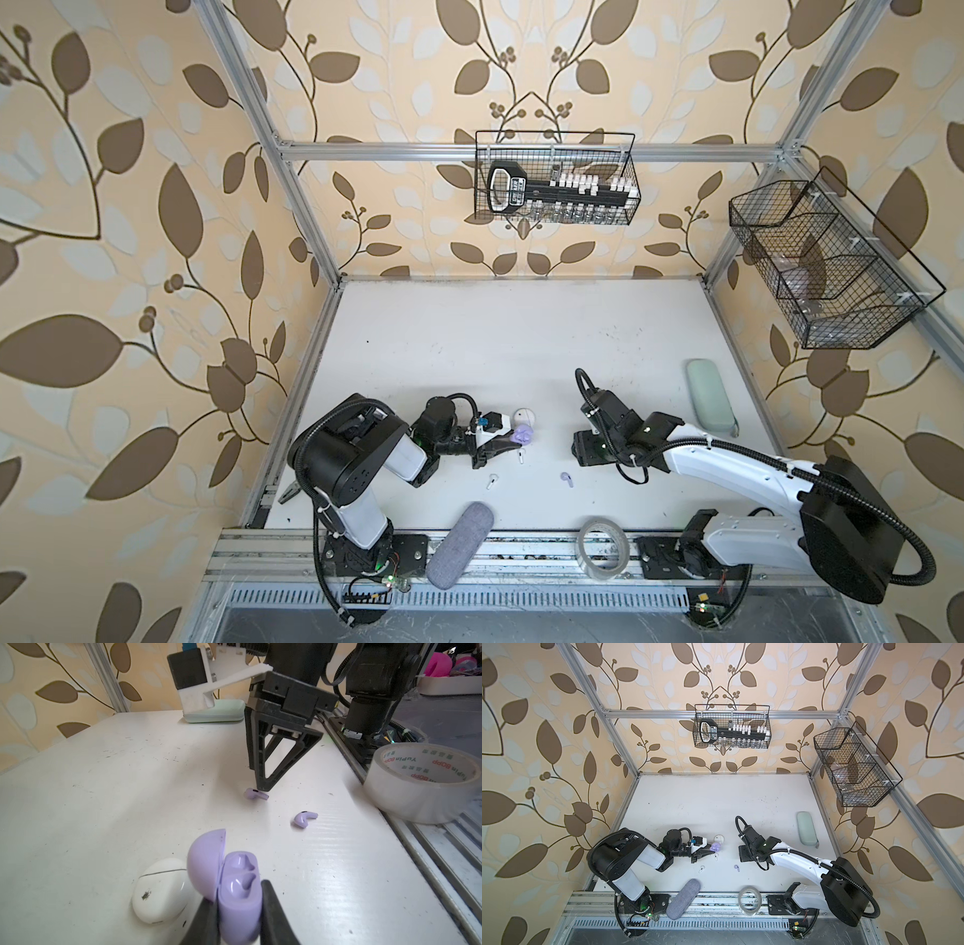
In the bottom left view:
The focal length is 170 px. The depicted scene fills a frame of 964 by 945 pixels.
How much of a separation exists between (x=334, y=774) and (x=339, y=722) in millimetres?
202

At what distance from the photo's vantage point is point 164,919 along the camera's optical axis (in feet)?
0.428

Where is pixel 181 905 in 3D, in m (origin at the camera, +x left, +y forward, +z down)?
(0.048, 0.137, 0.085)

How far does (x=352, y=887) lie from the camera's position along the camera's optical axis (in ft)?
0.488

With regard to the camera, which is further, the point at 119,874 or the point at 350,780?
the point at 350,780

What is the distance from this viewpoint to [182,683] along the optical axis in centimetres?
15.5

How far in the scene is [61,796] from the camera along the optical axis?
0.279m

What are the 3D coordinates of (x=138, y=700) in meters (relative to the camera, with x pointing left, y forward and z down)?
(0.412, 0.676, -0.350)

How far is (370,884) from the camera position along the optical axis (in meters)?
0.150

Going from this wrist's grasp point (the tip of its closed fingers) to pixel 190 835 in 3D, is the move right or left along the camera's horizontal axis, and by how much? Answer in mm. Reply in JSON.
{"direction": "left", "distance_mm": 59}

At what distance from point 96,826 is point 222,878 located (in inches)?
9.23

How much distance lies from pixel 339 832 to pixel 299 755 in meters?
0.094

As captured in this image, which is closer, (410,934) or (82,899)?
(410,934)

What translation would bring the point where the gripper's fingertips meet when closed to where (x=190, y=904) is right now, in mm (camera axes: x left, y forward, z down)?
(44, 53, 40)

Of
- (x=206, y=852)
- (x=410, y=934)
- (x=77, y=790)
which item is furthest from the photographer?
(x=77, y=790)

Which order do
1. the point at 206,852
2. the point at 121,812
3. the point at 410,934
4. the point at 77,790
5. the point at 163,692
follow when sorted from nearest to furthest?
the point at 206,852 < the point at 410,934 < the point at 121,812 < the point at 77,790 < the point at 163,692

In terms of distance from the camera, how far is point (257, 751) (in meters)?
0.173

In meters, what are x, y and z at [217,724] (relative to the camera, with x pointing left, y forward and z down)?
(0.067, 0.469, -0.179)

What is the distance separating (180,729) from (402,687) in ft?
1.523

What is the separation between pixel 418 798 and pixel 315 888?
0.470ft

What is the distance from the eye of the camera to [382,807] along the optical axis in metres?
0.207

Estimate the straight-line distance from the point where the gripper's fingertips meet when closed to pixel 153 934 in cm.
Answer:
9.6

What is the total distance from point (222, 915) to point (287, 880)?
10.3 cm

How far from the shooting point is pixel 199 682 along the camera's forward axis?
6.13 inches

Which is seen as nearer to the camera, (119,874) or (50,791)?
(119,874)

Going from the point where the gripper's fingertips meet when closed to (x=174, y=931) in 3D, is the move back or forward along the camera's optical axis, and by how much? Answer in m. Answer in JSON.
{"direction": "forward", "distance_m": 0.040}

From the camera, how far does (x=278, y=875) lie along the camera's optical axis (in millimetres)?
161
